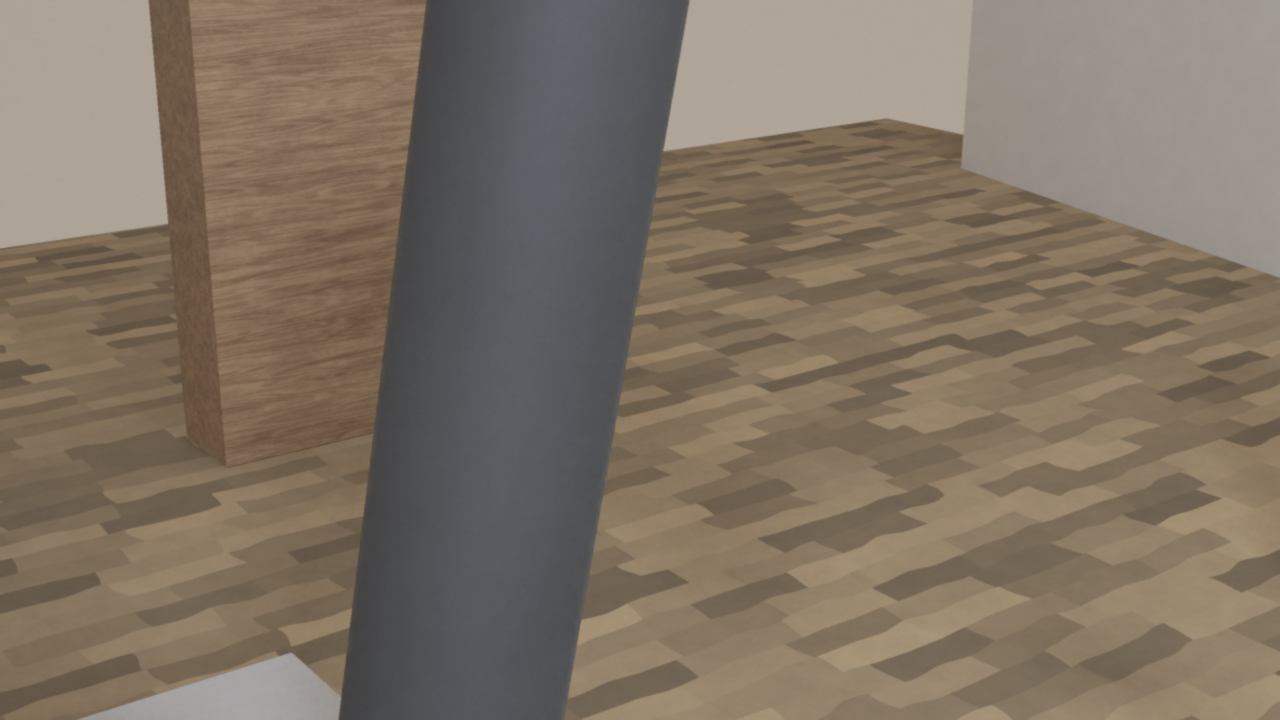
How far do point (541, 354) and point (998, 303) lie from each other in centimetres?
378.7

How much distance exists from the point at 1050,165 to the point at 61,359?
3.030m

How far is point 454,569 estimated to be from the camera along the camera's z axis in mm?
452

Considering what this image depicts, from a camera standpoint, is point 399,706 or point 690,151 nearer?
point 399,706

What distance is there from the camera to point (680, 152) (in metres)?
5.815

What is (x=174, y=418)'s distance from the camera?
10.871ft

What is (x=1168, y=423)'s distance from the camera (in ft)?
10.906

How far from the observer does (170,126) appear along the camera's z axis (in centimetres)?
296.8

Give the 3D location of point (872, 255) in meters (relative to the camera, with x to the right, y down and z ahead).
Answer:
(0.636, -0.286, 4.526)

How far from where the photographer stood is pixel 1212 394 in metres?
3.488

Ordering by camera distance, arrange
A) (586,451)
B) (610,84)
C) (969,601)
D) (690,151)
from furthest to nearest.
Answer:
(690,151) > (969,601) > (586,451) > (610,84)

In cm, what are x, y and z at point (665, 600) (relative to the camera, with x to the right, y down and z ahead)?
(4.0, 37.5, 257.9)

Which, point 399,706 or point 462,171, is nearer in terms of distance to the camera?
point 462,171

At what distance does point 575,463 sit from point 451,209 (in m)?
0.079

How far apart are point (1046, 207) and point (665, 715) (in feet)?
10.526

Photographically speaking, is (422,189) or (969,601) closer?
(422,189)

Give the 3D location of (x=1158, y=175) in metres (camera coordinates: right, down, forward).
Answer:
(1.479, -0.526, 4.718)

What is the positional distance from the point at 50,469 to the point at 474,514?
2.820m

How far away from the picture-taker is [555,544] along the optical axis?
0.458 m

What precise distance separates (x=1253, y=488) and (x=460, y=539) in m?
2.823

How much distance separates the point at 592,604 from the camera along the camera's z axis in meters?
2.564

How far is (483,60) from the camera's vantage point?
40.9 centimetres

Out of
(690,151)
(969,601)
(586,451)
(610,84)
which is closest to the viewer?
(610,84)
